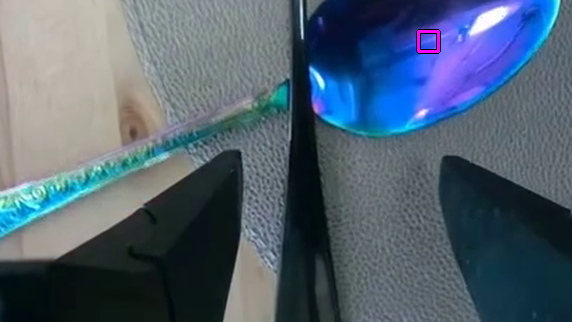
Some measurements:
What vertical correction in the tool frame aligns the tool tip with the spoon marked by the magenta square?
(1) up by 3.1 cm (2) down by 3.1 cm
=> (1)
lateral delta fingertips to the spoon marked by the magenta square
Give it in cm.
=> right by 1.8 cm
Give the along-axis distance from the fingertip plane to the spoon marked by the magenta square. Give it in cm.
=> 0.5 cm
